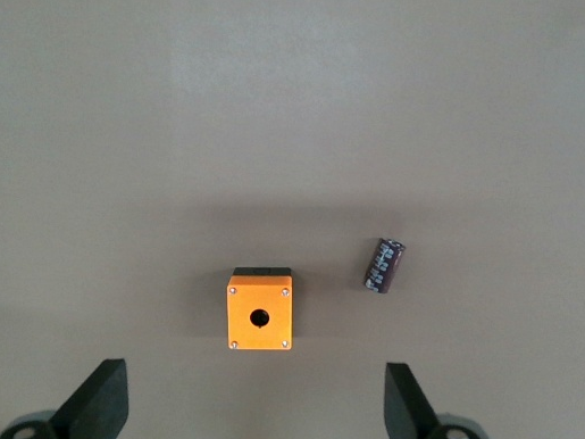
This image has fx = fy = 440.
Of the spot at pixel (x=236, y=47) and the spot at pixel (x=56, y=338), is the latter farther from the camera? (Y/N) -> Y.
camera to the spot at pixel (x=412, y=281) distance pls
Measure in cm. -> 55.0 centimetres.
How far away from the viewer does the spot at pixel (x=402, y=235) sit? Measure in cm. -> 53.7 centimetres.
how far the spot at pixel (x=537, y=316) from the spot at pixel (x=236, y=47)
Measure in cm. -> 49.6 centimetres.
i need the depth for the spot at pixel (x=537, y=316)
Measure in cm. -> 56.0 centimetres.
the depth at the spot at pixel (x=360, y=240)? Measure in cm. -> 53.8 centimetres.
